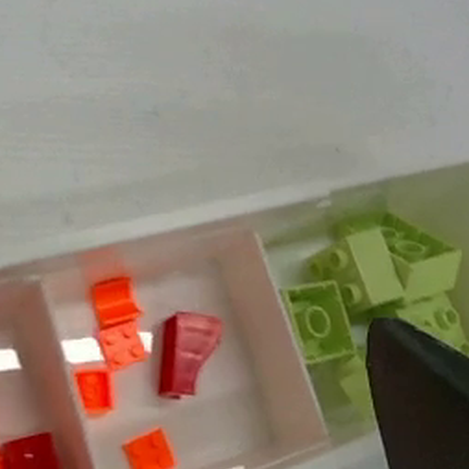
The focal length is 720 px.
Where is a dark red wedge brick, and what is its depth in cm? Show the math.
Position in the image: (189, 351)
Opposite edges: (190, 312), (190, 396)
Size in the image = 396 - 312 = 84 px
Physical size ≈ 3.2 cm
Depth = focal length × physical size / size in the image = 720 × 3.2 / 84 = 27.4 cm
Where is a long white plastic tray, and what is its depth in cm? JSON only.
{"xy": [466, 198], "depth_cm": 32.4}
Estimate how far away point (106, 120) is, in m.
0.317
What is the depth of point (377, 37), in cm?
39.7
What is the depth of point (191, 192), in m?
0.323
